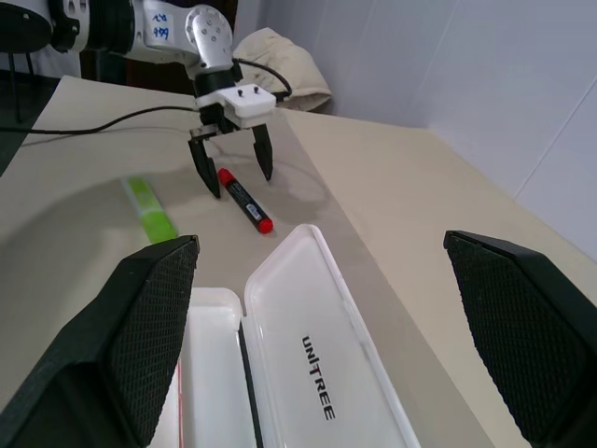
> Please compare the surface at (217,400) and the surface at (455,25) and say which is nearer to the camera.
the surface at (217,400)
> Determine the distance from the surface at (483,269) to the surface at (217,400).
0.216 meters
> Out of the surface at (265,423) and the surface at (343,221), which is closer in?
the surface at (265,423)
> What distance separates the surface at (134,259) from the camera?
0.077 meters
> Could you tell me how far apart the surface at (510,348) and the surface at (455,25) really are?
1.013 meters
